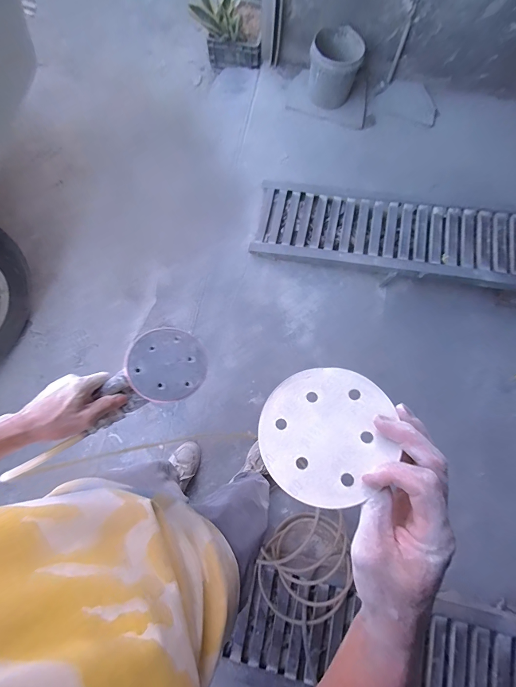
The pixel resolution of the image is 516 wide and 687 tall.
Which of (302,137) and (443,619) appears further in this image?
(302,137)

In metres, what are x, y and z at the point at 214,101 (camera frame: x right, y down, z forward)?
(-0.193, -1.072, 1.453)

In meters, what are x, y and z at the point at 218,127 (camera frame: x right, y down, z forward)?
(-0.175, -0.962, 1.464)

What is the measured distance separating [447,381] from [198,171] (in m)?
1.39

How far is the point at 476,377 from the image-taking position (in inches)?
49.44

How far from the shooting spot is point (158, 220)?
1.50m

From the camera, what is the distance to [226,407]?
1307 millimetres

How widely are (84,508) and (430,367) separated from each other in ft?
4.34

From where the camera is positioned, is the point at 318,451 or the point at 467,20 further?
the point at 467,20

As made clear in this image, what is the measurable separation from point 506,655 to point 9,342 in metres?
1.98

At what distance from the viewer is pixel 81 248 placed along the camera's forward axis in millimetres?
1454

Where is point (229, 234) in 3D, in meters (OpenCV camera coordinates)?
(-0.125, -0.484, 1.463)

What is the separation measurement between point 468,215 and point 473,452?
0.88m

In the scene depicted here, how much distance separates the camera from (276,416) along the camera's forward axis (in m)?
0.30

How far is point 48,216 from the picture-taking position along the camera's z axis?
1.54 metres

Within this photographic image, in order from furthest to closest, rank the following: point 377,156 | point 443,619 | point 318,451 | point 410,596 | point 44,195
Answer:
point 44,195 > point 377,156 > point 443,619 > point 318,451 > point 410,596

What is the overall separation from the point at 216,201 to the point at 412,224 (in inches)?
32.67

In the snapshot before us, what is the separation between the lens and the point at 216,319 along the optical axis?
55.29 inches

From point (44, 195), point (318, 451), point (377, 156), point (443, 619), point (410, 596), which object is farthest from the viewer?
point (44, 195)

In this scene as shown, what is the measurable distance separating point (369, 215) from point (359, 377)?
1.20 meters

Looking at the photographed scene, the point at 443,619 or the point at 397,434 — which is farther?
the point at 443,619

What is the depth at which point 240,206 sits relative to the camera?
1.45 m

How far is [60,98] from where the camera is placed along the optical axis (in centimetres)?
134.3
